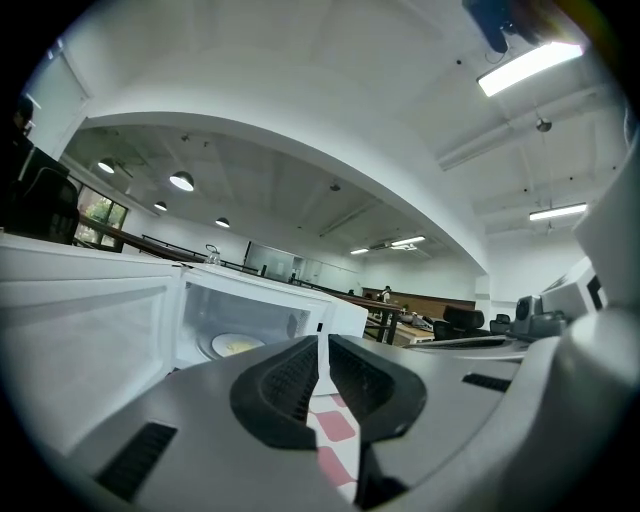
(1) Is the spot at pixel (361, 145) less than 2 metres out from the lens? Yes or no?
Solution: Yes
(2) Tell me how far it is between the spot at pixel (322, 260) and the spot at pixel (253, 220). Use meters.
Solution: 2.98
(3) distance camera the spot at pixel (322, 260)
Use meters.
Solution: 5.78
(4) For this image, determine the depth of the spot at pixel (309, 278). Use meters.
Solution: 5.64
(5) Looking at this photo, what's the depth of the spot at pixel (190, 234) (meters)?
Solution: 4.30
